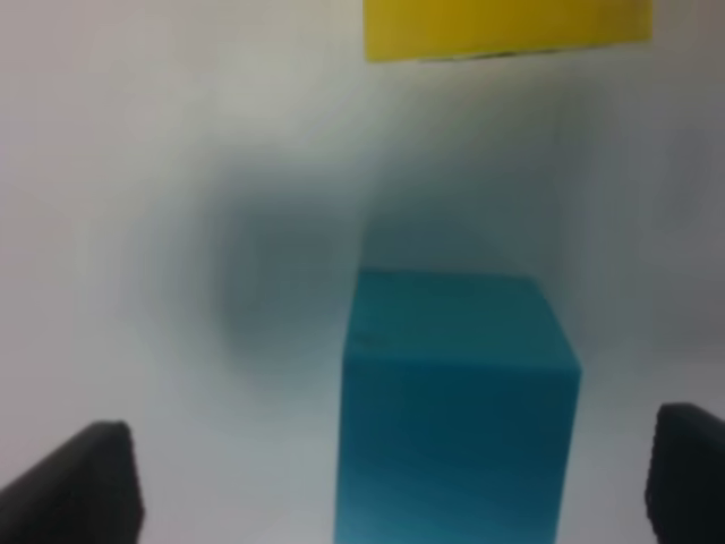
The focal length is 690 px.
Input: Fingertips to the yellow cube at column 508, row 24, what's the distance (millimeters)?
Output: That's about 71 mm.
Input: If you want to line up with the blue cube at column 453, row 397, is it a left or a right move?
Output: Should be right.
